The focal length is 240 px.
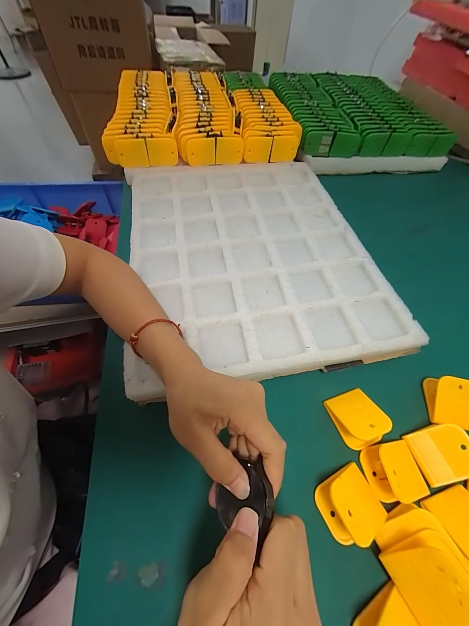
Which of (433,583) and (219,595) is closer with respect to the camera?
(219,595)

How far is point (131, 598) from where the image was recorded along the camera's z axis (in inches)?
7.65

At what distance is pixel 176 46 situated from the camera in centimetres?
129.9

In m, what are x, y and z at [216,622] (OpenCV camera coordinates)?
(-0.009, 0.160, 0.127)

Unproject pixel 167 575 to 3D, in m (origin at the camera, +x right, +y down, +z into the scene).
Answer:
(-0.055, 0.216, 0.201)

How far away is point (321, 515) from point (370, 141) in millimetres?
678

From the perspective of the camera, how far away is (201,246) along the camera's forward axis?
37.4cm

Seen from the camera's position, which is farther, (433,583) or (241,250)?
(241,250)

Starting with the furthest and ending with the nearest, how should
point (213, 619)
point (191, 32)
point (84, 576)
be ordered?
point (191, 32) → point (84, 576) → point (213, 619)

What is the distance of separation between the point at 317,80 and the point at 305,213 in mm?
566

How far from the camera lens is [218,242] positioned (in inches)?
14.95

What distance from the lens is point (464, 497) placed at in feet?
0.772

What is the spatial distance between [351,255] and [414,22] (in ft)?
2.748

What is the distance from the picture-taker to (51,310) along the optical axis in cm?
44.8

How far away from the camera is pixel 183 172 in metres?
0.480

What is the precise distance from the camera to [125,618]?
189 mm

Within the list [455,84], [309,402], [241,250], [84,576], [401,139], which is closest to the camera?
[84,576]

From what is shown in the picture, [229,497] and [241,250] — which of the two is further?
[241,250]

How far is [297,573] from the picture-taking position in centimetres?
13.8

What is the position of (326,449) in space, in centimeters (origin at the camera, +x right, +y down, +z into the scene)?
(9.8, 14.6, 26.1)

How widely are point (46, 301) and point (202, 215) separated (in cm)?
32.4

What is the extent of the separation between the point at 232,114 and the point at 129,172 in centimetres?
27.0

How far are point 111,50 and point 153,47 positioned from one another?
10.39 inches
